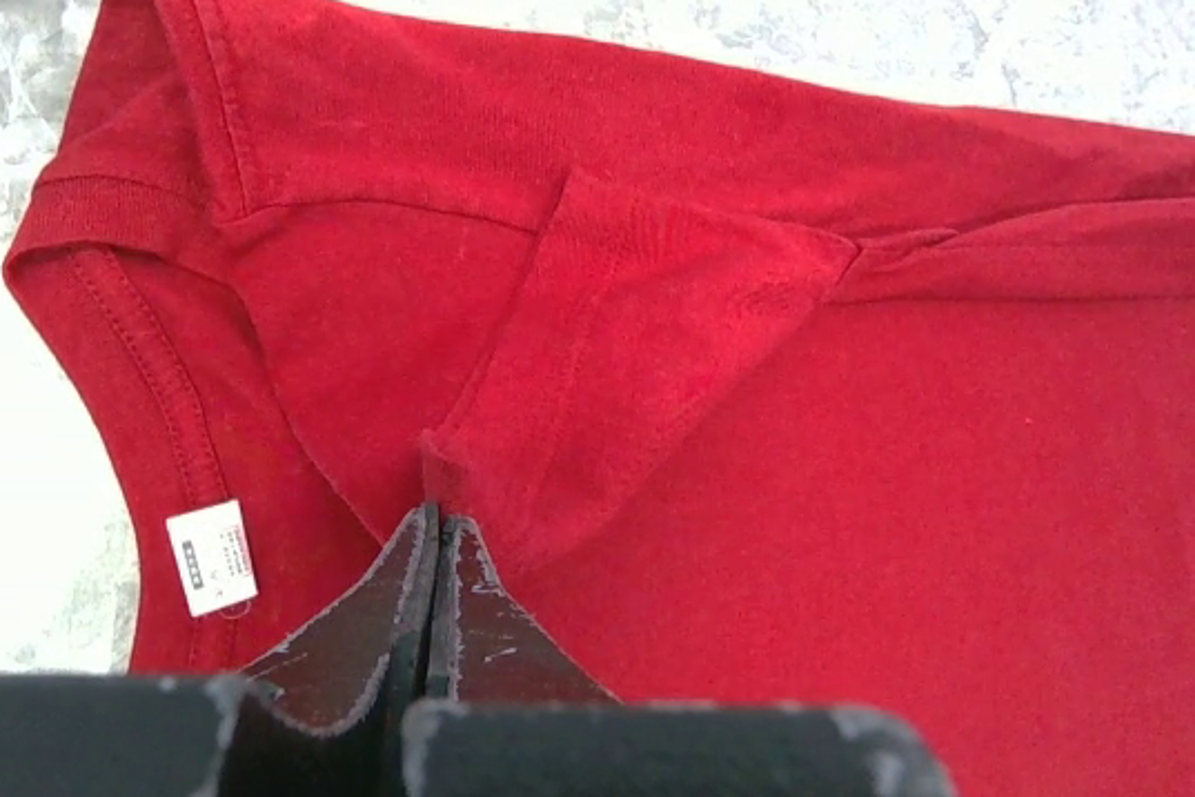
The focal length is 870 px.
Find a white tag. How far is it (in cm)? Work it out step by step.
Location: (208, 537)
Opposite edges: (201, 508), (225, 605)
Size in the image = sqrt((225 - 201)^2 + (605 - 508)^2) = 100 px
Physical size: about 2.6 cm
Distance = focal length * physical size / size in the image = 870 * 2.6 / 100 = 22.6 cm
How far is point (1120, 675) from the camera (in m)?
0.350
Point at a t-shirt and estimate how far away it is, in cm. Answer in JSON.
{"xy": [797, 381], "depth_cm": 30.4}
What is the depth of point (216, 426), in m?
0.230
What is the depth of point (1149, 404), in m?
0.375
